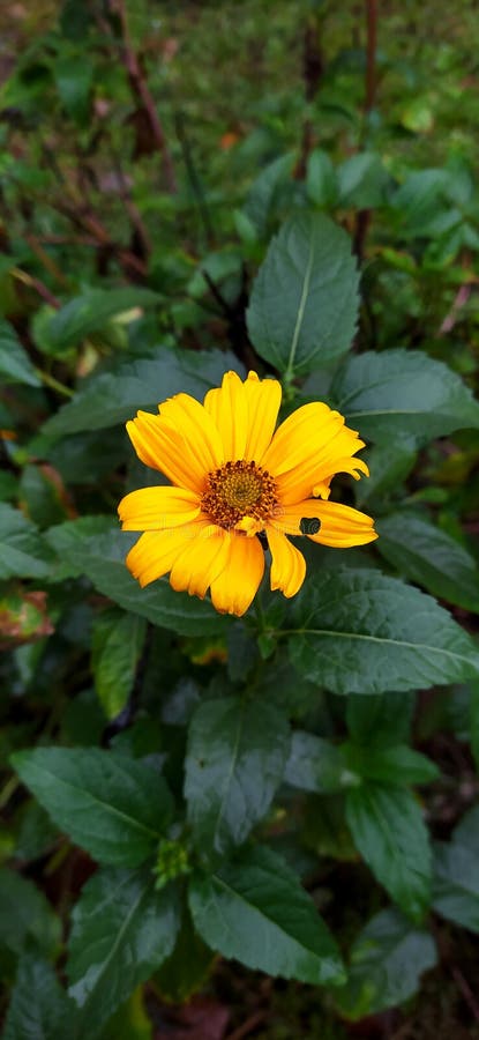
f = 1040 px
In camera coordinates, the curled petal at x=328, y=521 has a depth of 24.8 cm.
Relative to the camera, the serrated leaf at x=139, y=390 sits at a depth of 29.5 cm.
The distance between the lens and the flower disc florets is 25.9 cm.
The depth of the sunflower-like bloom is 26.0 cm.
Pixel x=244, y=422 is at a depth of 26.0 cm.
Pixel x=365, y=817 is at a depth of 34.4 cm.
